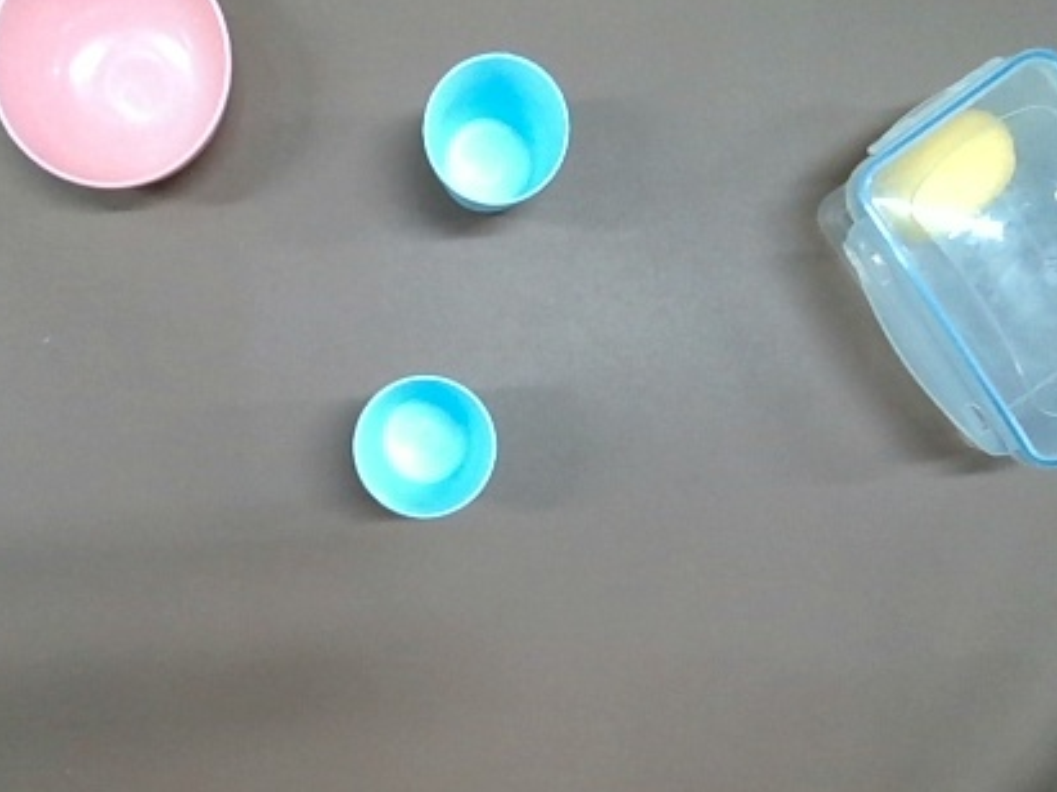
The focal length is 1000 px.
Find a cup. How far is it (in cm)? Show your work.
Position in the image: (497, 117)
Opposite edges: (463, 62), (531, 197)
Span in the image = √((531 - 463)² + (197 - 62)²) = 151 px
Real span ≈ 8.3 cm
Distance from the camera = focal length · real span / span in the image = 1000 · 8.3 / 151 = 55.0 cm
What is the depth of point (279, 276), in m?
0.602
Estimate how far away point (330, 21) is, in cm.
58.1
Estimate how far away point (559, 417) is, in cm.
61.3
